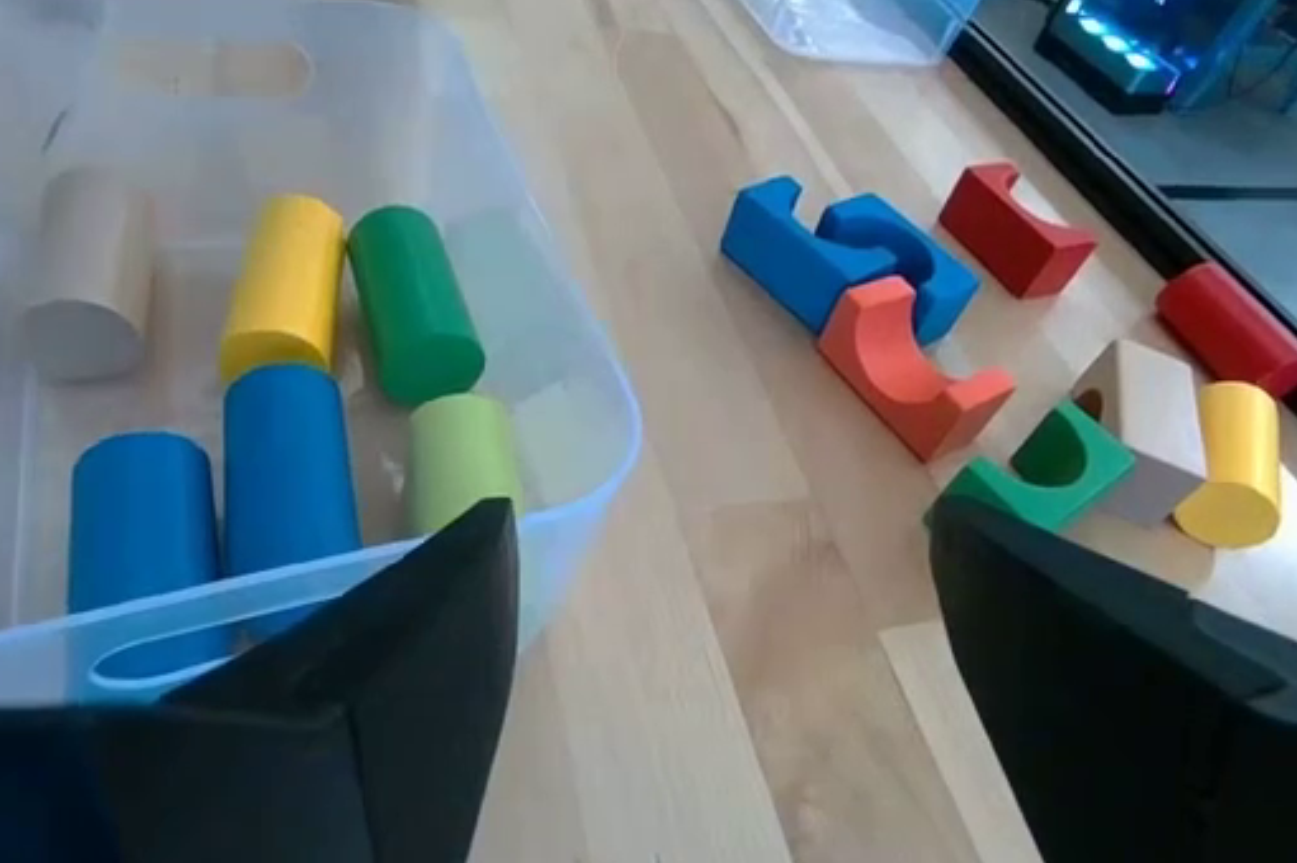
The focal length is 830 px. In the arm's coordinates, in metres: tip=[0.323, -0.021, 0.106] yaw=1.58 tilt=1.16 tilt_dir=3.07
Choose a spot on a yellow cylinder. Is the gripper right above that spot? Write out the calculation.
Yellow cylinder: pixel (1232, 511)
Where the gripper would land: (607, 838)
Offset right in the image ≈ 0.205 m
Offset up in the image ≈ 0.110 m
Image right, in the arm's axes = (cos(yaw), sin(yaw)) = (cos(1.58), sin(1.58)) = (-0.009, 1.000)
Image up, in the arm's axes = (-sin(yaw), cos(yaw)) = (-1.000, -0.009)
Move = offset right × image right + offset up × image up = 0.205 × (-0.009, 1.000) + 0.110 × (-1.000, -0.009) = (-0.112, 0.204) m
Target = tip + move = (0.323, -0.021) + (-0.112, 0.204) = (0.211, 0.183) m
Length of the move = √((-0.112)² + 0.204²) = 0.233 m
Lined up (within 0.02 m)? 0.233 ≥ 0.02, so no
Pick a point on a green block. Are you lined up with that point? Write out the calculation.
Green block: pixel (1072, 460)
Where the gripper would land: (607, 838)
Offset right in the image ≈ 0.144 m
Offset up in the image ≈ 0.116 m
Image right, in the arm's axes = (cos(yaw), sin(yaw)) = (cos(1.58), sin(1.58)) = (-0.009, 1.000)
Image up, in the arm's axes = (-sin(yaw), cos(yaw)) = (-1.000, -0.009)
Move = offset right × image right + offset up × image up = 0.144 × (-0.009, 1.000) + 0.116 × (-1.000, -0.009) = (-0.117, 0.143) m
Target = tip + move = (0.323, -0.021) + (-0.117, 0.143) = (0.206, 0.122) m
Length of the move = √((-0.117)² + 0.143²) = 0.185 m
Lined up (within 0.02 m)? 0.185 ≥ 0.02, so no
